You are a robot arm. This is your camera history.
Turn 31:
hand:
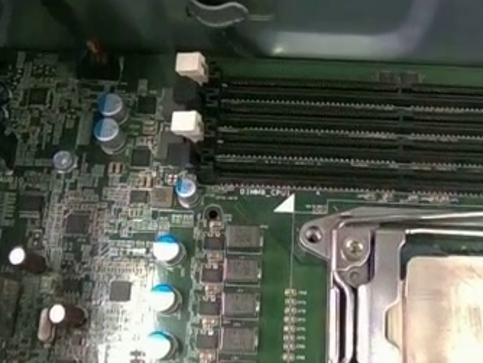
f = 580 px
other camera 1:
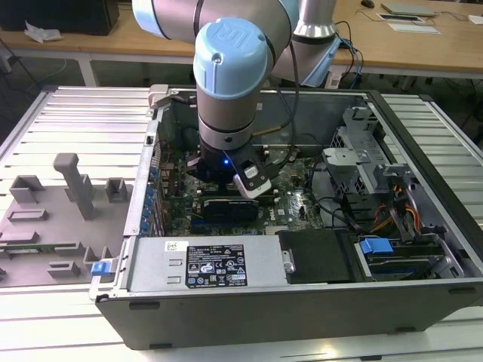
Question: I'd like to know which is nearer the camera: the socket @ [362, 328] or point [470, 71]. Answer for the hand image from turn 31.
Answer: socket @ [362, 328]

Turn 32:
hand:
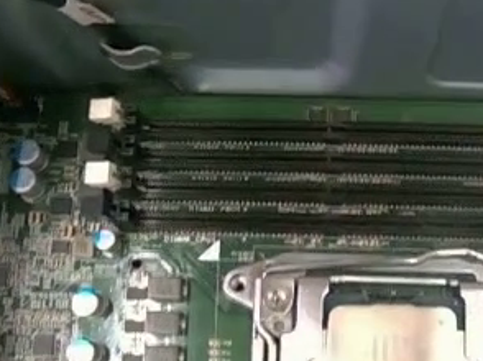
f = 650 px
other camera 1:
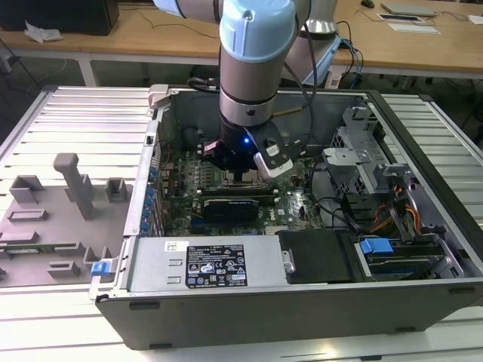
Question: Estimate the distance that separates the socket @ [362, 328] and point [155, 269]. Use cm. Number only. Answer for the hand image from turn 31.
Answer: 7

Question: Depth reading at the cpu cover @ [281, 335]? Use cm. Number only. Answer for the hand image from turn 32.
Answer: 19

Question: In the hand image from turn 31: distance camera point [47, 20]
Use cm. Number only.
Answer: 19

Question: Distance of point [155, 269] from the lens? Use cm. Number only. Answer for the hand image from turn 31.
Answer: 18

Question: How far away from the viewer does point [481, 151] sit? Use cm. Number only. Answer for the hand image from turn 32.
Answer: 21

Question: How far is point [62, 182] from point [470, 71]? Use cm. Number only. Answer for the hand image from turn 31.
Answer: 14

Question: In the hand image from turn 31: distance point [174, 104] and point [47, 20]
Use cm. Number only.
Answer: 5

